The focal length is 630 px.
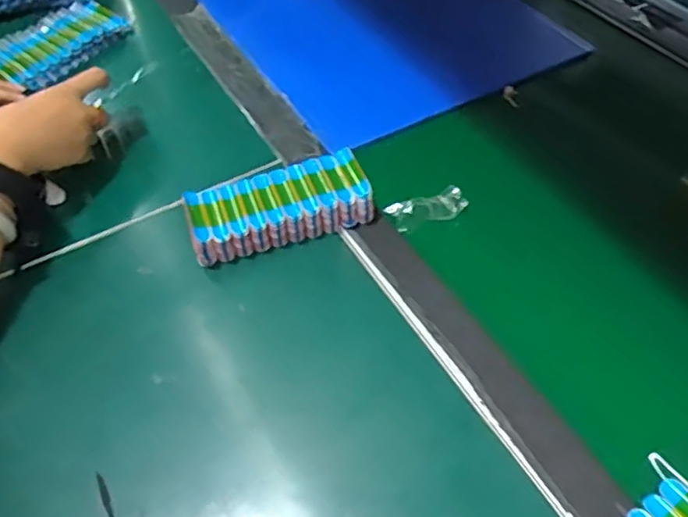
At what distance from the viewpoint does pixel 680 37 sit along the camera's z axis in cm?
71.9

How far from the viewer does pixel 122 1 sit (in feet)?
2.999

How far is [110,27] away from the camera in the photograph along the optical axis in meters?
0.733

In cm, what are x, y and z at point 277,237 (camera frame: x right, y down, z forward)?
(-5.6, -1.8, 52.5)

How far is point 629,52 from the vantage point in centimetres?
92.4

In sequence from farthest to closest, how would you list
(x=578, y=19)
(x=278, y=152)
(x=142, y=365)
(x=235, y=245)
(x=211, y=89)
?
1. (x=578, y=19)
2. (x=211, y=89)
3. (x=278, y=152)
4. (x=235, y=245)
5. (x=142, y=365)

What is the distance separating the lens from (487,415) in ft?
1.404

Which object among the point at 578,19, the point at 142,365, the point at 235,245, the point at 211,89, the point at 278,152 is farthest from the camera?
the point at 578,19

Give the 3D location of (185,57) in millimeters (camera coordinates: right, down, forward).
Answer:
(-177, -223, 696)

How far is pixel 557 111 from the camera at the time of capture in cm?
70.4

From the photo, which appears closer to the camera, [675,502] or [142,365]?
[675,502]

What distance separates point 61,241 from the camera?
54.2cm

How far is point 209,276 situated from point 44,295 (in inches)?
5.26

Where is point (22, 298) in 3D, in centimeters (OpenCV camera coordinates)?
(-26.0, 3.2, 50.6)

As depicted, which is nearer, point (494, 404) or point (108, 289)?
point (494, 404)

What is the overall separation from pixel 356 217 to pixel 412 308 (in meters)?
0.101

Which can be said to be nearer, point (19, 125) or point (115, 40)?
point (19, 125)

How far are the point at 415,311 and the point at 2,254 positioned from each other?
0.335m

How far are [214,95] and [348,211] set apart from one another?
26.9 cm

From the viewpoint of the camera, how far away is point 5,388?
1.504ft

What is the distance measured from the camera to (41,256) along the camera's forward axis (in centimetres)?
53.3

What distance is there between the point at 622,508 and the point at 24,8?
88.4 cm

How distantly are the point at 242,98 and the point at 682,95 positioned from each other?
0.700 metres
